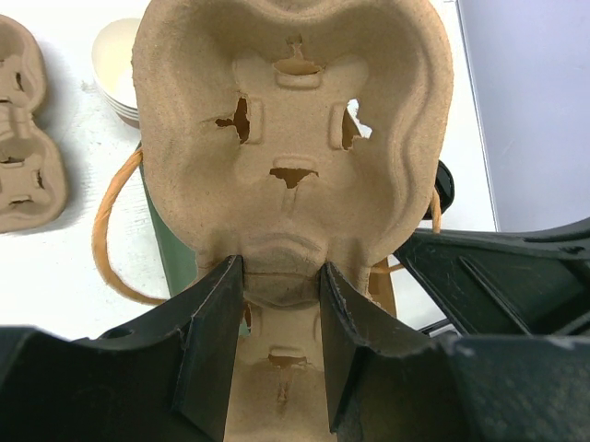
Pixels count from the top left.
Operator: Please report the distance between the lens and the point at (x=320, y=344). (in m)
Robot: around 0.203 m
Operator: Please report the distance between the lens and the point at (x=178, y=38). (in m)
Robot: around 0.119 m
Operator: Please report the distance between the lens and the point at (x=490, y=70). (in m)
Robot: around 0.680 m
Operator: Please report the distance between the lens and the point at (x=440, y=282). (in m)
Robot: around 0.187 m
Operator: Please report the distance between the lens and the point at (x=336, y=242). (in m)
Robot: around 0.146 m
